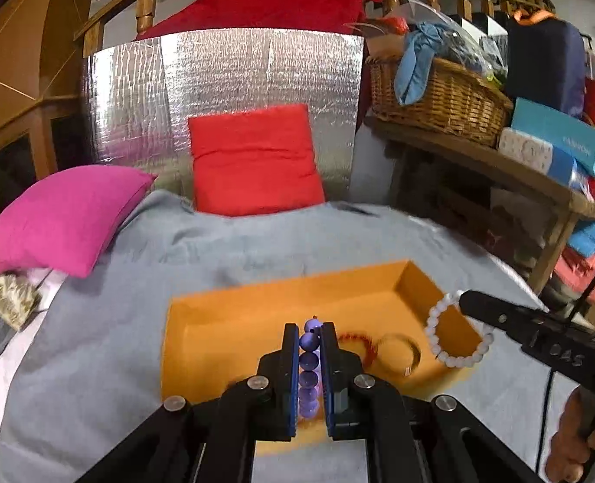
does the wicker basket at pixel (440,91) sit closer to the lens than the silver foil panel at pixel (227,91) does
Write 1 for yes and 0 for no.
1
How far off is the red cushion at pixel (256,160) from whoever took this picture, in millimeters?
About 791mm from the camera.
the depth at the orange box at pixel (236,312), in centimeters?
It's roughly 35.5cm from the lens.
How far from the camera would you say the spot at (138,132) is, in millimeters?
Approximately 748mm.
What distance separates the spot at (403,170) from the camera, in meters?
Estimated at 1.090m.
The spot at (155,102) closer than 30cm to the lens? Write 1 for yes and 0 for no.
0
